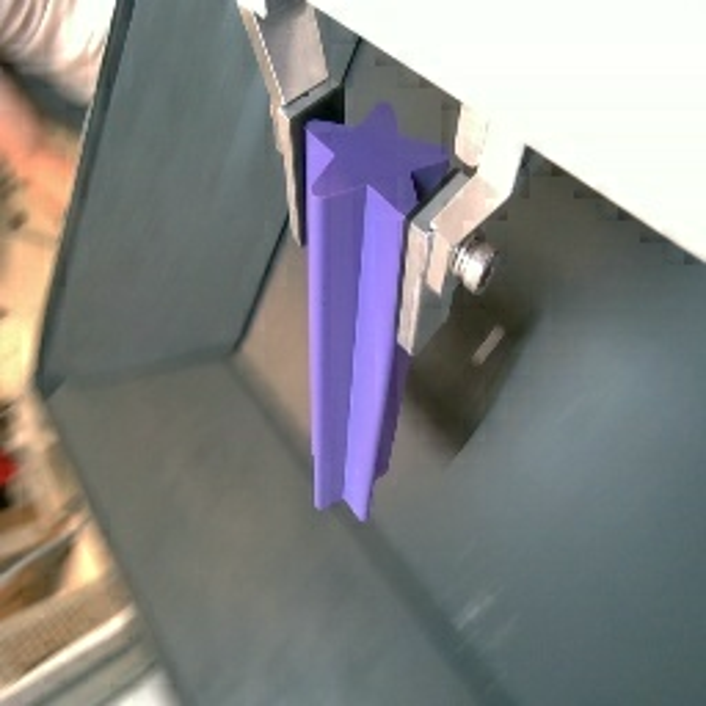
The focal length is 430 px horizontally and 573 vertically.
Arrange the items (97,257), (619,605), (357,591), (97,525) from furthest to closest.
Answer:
(97,257), (97,525), (357,591), (619,605)

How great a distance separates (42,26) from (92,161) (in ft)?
1.442

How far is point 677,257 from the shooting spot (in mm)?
310

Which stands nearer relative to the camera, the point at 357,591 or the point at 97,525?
the point at 357,591

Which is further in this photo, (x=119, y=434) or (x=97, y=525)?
(x=119, y=434)

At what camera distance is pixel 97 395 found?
1.744 ft

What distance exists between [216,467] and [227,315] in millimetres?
139

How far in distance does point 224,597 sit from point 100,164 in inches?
14.46

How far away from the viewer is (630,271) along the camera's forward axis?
0.325 meters

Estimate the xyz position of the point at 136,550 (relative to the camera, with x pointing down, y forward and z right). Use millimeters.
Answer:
(155, 446, -218)

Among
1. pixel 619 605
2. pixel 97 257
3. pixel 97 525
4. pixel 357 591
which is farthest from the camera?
pixel 97 257

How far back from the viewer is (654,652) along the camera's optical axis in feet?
1.053

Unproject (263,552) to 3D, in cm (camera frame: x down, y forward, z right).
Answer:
(15.4, 44.0, -8.4)

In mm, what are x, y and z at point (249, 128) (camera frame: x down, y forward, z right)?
(-181, 459, -102)

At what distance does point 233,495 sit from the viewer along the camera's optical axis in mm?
469

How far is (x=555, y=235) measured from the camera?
1.157 feet

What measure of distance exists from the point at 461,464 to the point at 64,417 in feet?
1.519

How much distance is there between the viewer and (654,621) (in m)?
0.321

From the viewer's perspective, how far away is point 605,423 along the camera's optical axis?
1.102 ft

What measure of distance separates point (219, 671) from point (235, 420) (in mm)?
198

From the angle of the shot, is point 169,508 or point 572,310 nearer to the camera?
point 572,310

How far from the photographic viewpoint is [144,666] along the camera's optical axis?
45.5 cm

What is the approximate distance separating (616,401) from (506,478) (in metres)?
0.099
